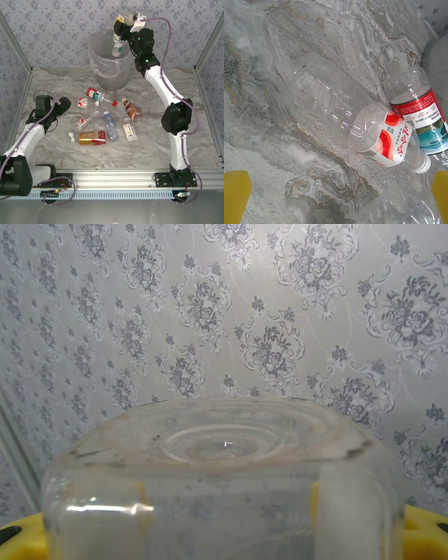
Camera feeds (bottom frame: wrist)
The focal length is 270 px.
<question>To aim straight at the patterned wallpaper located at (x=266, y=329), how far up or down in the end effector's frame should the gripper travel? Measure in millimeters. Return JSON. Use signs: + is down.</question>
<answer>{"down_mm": -15}</answer>
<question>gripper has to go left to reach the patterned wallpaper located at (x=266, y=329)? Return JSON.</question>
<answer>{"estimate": false}</answer>
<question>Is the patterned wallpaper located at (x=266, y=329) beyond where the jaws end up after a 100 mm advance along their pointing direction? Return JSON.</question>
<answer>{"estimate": true}</answer>
